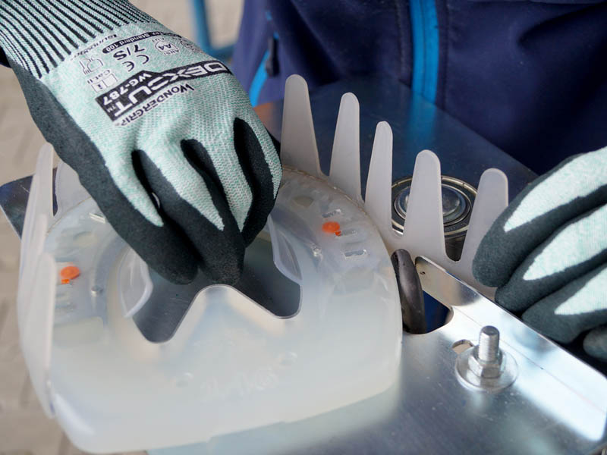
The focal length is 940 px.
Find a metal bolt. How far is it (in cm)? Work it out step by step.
Pixel: (486, 363)
Endpoints: (481, 328), (491, 390)
Size in pixels = sqrt((491 - 481)^2 + (390 - 328)^2) = 63 px
Physical size: about 2.3 cm
Distance = focal length * physical size / size in pixels = 940 * 2.3 / 63 = 34.3 cm
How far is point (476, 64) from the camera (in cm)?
49.2
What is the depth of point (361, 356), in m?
0.342
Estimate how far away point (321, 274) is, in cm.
37.5
